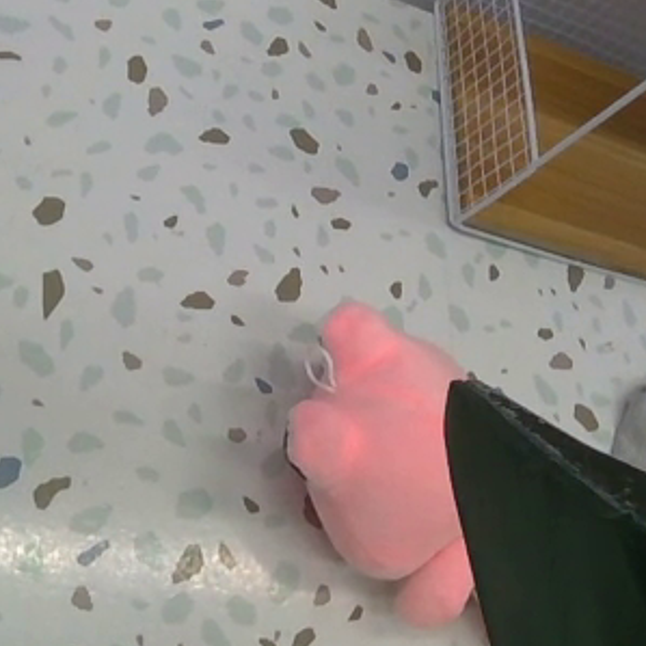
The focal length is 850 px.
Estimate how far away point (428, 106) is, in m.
0.591
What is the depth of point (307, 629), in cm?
40.5
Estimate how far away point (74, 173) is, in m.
0.452
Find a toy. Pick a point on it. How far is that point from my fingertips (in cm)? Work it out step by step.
Where the fingertips would meet: at (200, 401), depth ≈ 14.8 cm
Toy: at (366, 439), depth ≈ 37.2 cm
Forward = object depth - fingertip depth = 37.2 - 14.8 = 22.4 cm
Right of the fingertips ≈ 6.1 cm
Down from the fingertips ≈ 5.4 cm
Total distance = sqrt(forward^2 + right^2 + down^2) = sqrt(22.4^2 + 6.1^2 + 5.4^2) = 23.8 cm
